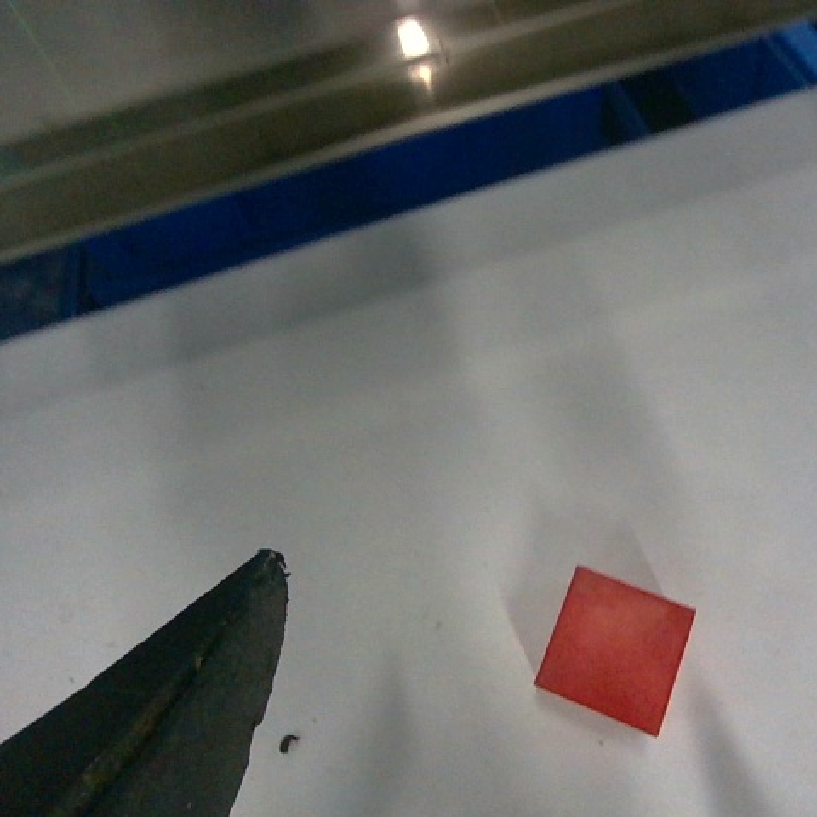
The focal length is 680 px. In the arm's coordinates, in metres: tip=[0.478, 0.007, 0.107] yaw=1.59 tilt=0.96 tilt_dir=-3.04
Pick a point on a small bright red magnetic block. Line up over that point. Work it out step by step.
Small bright red magnetic block: at (615, 651)
Where the gripper would land: (576, 649)
Gap right in the image ≈ 0.010 m
Gap up in the image ≈ 0.000 m
Image right, in the arm's axes = (cos(yaw), sin(yaw)) = (cos(1.59), sin(1.59)) = (-0.019, 1.000)
Image up, in the arm's axes = (-sin(yaw), cos(yaw)) = (-1.000, -0.019)
Move = gap right × image right + gap up × image up = 0.010 × (-0.019, 1.000) + 0.000 × (-1.000, -0.019) = (0.000, 0.010) m
Goal = tip + move = (0.478, 0.007) + (0.000, 0.010) = (0.478, 0.017) m
Length of the move = √(0.000² + 0.010²) = 0.010 m
Already lined up (within 0.02 m)? 0.010 < 0.02, so yes
